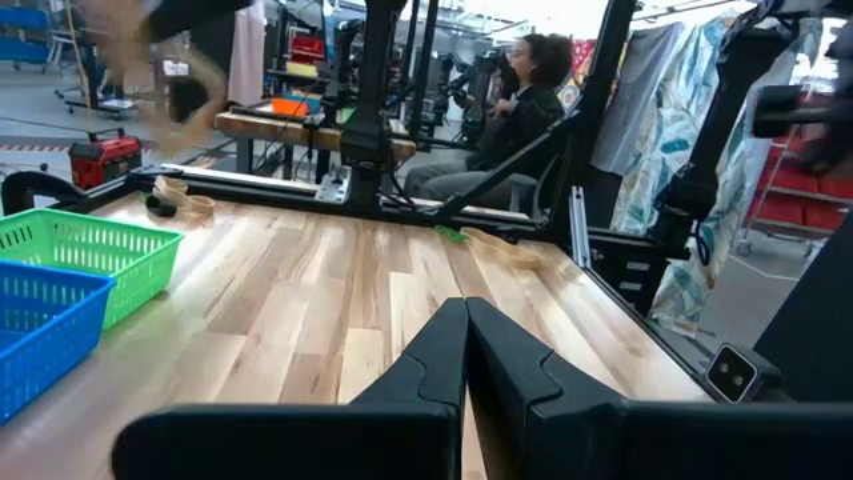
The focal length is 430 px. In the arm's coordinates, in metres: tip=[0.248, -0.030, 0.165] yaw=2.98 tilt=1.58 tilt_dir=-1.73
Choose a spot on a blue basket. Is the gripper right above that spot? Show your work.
Blue basket: pixel (51, 299)
Going straight down, the gripper lands: below the picture
Gap right in the picture ~ -0.285 m
Gap up in the picture ~ 0.200 m
Picture right, in the arm's axes = (cos(yaw), sin(yaw)) = (cos(2.98), sin(2.98)) = (-0.987, 0.161)
Picture up, in the arm's axes = (-sin(yaw), cos(yaw)) = (-0.161, -0.987)
Move = gap right * picture right + gap up * picture up = -0.285 * (-0.987, 0.161) + 0.200 * (-0.161, -0.987) = (0.249, -0.243) m
New position = tip + move = (0.248, -0.030) + (0.249, -0.243) = (0.497, -0.273) m
Length of the move = sqrt(0.249**2 + (-0.243)**2) = 0.348 m
Lined up (within 0.02 m)? 0.348 >= 0.02, so no
